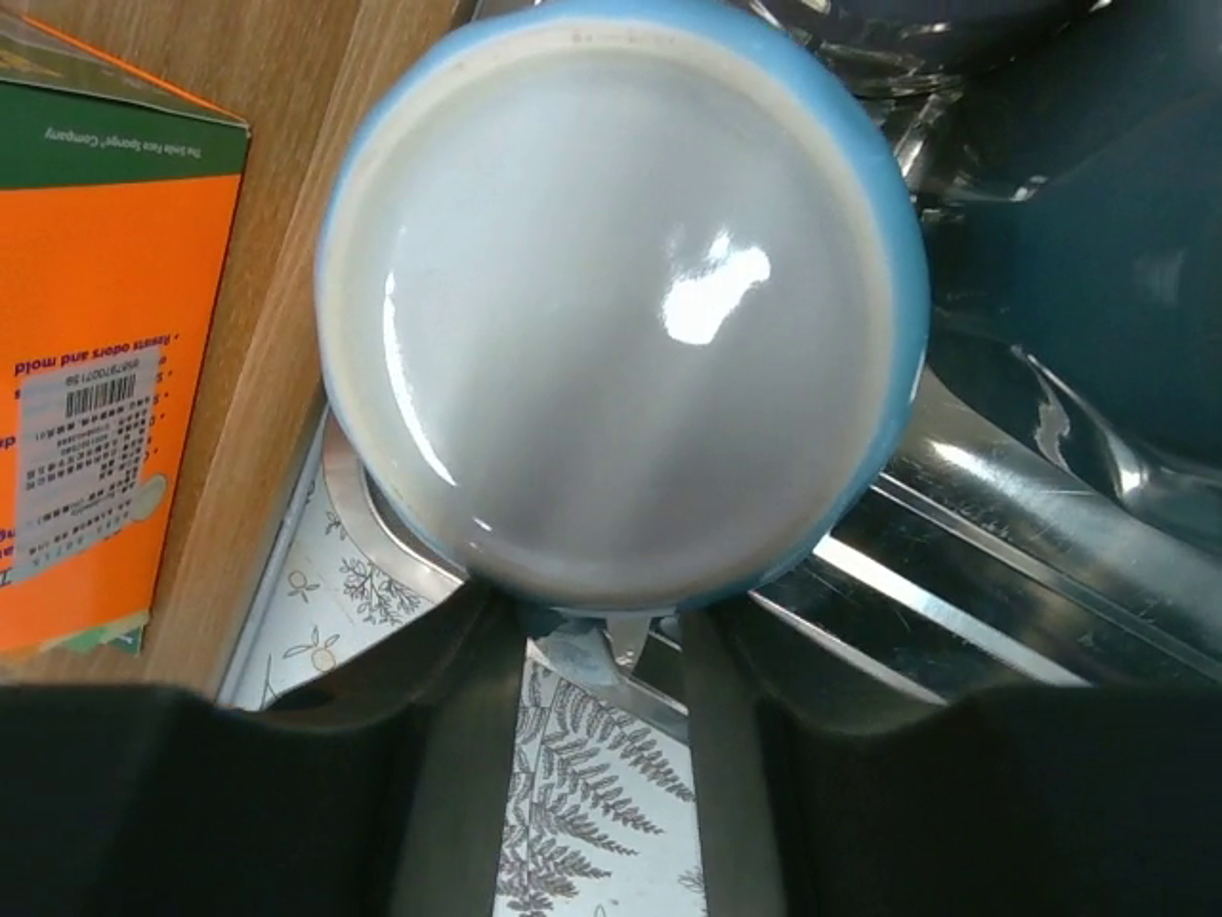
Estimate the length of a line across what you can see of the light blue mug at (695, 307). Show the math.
Actual size ~ 8.1 cm
Edge pixels: (317, 307), (928, 307)
Size in pixels = 928 - 317 = 611 px
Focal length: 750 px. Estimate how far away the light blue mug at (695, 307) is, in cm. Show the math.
Distance from the camera = focal length * actual size / size in pixels = 750 * 8.1 / 611 = 9.9 cm
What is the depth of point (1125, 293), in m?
0.074
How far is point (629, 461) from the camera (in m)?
0.103
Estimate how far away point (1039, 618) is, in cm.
18.3
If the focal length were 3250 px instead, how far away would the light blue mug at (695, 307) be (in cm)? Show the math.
Distance from the camera = focal length * actual size / size in pixels = 3250 * 8.1 / 611 = 43.1 cm
